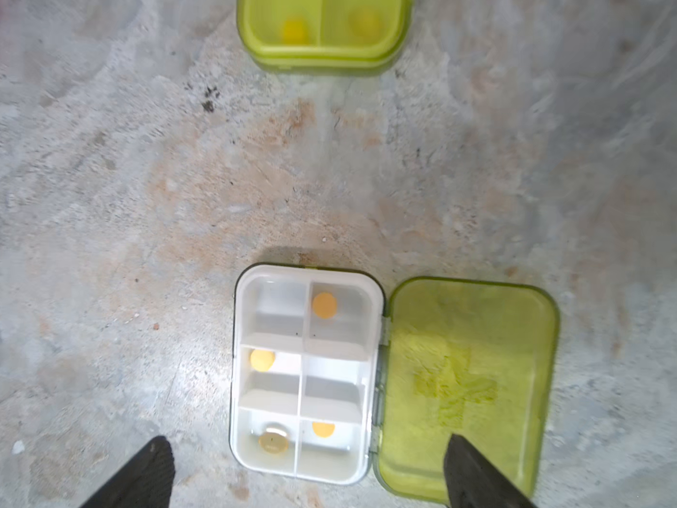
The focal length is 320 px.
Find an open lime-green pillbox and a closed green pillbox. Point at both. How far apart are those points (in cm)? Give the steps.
Open lime-green pillbox: pixel (306, 374), depth: about 16.6 cm
Closed green pillbox: pixel (325, 13), depth: about 13.0 cm
Difference in the image plane: about 14.7 cm
Depth difference = 16.6 - 13.0 = 3.6 cm
Total distance = sqrt(difference in the image plane^2 + depth difference^2) = sqrt(14.7^2 + 3.6^2) = 15.1 cm
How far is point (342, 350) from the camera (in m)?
0.162
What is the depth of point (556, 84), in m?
0.138
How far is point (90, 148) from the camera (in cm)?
17.0
